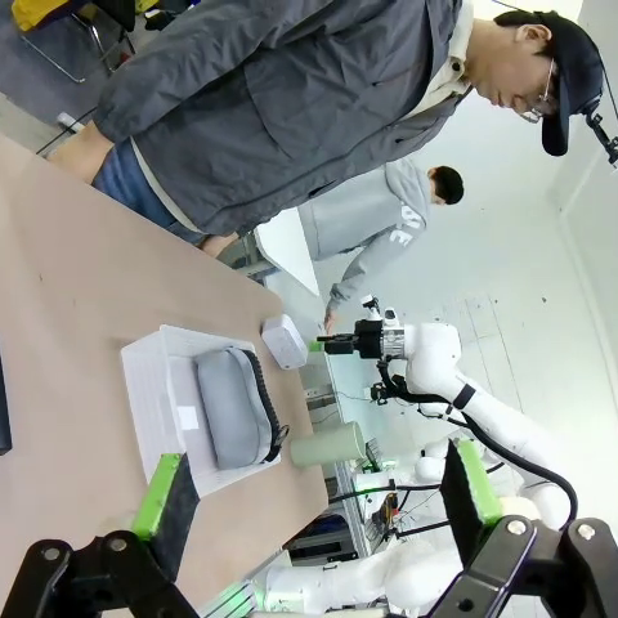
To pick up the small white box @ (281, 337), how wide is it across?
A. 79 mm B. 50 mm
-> A
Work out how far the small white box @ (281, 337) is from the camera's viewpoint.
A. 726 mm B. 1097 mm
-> B
